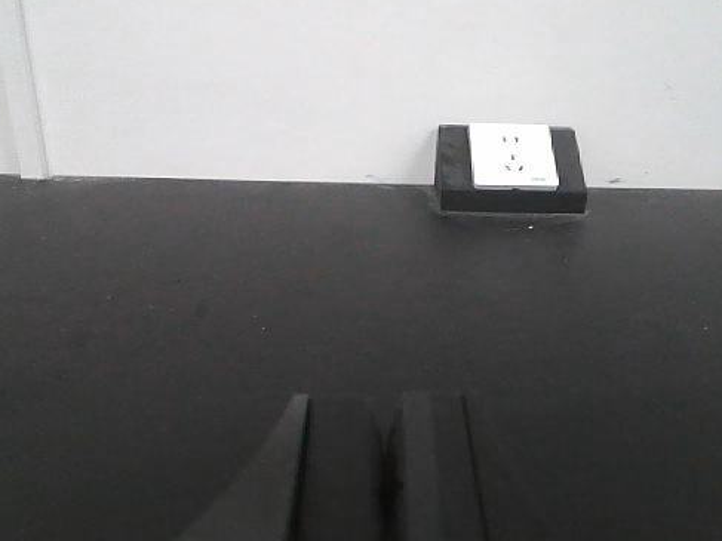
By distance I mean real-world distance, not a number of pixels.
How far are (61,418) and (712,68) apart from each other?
0.704 metres

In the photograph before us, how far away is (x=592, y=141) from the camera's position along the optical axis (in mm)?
802

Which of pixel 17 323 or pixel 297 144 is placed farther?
pixel 297 144

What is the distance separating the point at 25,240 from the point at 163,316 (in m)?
0.204

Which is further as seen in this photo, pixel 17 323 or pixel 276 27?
pixel 276 27

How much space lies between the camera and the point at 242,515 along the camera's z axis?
87mm

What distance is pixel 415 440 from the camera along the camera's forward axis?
0.101m

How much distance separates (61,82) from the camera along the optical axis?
776mm

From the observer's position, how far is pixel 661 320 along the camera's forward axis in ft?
1.766

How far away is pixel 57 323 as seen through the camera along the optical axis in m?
0.522

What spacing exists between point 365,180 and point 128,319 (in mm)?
369

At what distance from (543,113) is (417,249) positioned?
25.1cm

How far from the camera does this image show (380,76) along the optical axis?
0.772 m

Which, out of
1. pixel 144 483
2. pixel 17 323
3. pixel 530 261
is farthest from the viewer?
pixel 530 261

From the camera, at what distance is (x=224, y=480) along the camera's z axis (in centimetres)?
37.5

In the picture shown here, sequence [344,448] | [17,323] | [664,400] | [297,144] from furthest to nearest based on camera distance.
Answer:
[297,144] > [17,323] > [664,400] > [344,448]

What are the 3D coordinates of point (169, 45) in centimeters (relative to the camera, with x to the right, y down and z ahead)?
(-19.6, -23.1, 75.9)

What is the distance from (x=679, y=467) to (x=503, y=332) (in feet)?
0.522

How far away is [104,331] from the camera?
512 mm

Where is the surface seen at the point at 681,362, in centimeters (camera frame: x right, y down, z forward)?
(21.4, 6.2, 48.7)

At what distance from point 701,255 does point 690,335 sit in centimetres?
16.3

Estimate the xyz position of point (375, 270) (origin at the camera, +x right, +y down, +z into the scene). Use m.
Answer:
(0.012, 0.000, 0.612)

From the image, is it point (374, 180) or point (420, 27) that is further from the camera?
point (374, 180)
